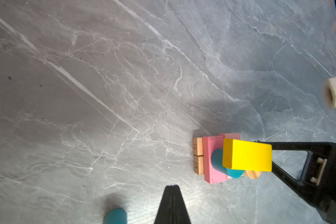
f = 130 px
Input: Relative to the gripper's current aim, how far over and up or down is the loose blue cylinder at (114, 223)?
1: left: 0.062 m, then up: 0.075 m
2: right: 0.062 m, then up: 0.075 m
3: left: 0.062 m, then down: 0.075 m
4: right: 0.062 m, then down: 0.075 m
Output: 3
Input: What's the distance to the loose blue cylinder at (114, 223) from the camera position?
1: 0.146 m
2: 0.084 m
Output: 1
